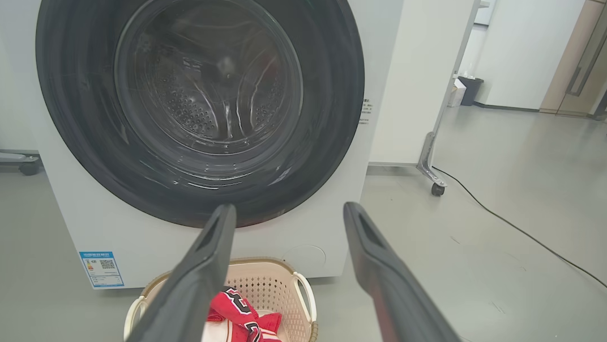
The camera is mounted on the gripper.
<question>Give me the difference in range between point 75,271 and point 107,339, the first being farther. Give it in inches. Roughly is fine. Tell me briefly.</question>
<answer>Close to 5 in.</answer>
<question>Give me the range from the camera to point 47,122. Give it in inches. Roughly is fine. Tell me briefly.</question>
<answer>It's 16 in away.</answer>
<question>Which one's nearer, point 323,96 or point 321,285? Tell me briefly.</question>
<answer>Point 323,96 is nearer the lens.</answer>
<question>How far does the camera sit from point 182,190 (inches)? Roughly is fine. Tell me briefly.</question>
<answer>It's about 19 in away.</answer>
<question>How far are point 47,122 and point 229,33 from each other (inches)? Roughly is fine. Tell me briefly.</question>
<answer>That's roughly 12 in.</answer>
